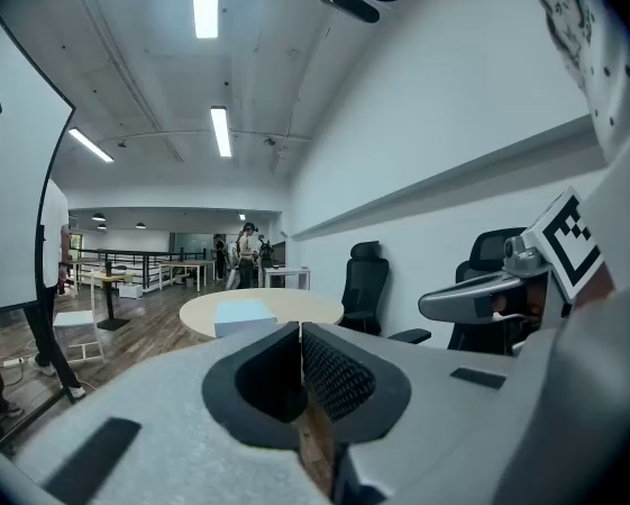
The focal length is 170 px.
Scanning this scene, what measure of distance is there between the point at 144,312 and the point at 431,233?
393.6 cm

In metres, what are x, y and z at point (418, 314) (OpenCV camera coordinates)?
(0.731, 0.441, 1.101)

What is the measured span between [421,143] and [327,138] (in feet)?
5.120

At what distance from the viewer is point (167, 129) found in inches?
81.08

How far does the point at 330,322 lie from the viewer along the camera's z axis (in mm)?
788

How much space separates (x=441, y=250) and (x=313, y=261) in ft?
7.192

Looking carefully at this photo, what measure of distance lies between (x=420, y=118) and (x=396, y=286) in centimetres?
119.1

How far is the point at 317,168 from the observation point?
2401 millimetres

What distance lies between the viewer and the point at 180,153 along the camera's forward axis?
2874 mm

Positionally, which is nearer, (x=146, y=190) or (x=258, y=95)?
(x=258, y=95)

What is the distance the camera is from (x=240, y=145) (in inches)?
110.25

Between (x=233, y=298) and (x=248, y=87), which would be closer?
(x=233, y=298)

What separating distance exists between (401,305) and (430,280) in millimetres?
331

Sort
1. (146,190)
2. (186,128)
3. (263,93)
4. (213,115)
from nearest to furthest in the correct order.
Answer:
(213,115) → (263,93) → (186,128) → (146,190)

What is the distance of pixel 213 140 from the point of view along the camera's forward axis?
2704 mm

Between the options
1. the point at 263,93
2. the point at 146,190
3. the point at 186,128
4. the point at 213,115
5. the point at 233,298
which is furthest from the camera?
the point at 146,190

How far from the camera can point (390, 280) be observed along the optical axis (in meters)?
1.365

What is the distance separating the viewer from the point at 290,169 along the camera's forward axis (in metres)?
3.785

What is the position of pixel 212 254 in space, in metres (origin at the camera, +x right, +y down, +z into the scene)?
(-3.376, 0.119, 5.056)

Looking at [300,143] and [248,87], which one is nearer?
[248,87]

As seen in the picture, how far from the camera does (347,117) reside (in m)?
1.534

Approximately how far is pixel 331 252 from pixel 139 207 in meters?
4.669

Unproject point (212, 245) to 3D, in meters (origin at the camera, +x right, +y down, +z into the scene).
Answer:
(-3.377, -0.184, 5.043)
